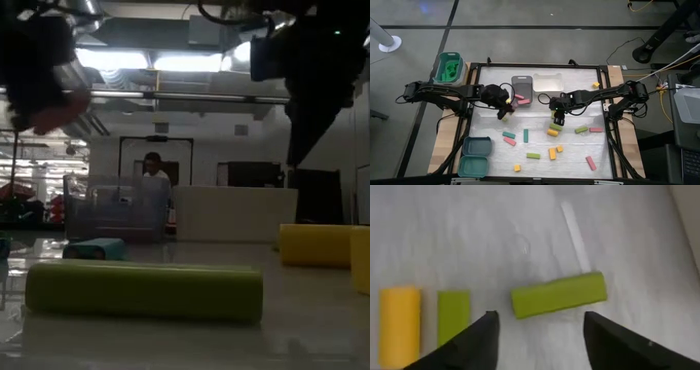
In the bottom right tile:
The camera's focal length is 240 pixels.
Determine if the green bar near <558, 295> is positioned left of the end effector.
No
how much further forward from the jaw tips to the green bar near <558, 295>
About 81 millimetres, forward only.
